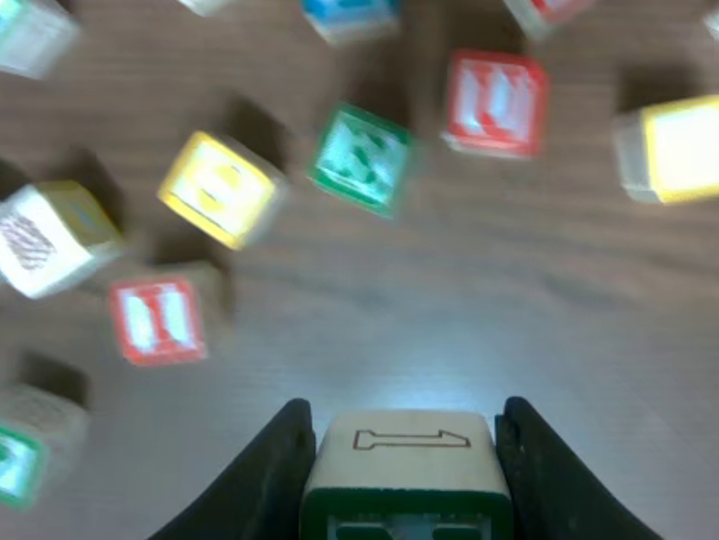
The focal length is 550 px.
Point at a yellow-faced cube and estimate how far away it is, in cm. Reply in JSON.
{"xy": [221, 188], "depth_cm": 19.6}
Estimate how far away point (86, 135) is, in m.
0.22
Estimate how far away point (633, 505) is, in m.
0.24
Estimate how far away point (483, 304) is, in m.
0.23
